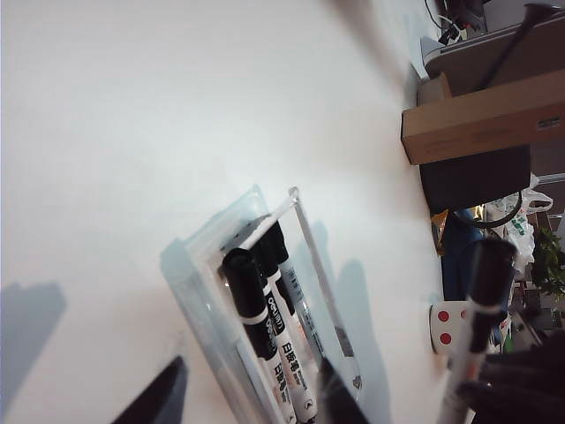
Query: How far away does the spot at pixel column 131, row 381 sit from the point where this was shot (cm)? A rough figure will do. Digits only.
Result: 18
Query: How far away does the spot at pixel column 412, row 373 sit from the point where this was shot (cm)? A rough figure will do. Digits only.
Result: 52
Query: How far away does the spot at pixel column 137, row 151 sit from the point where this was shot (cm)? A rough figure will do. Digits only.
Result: 19
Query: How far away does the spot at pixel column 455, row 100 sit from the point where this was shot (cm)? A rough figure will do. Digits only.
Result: 61
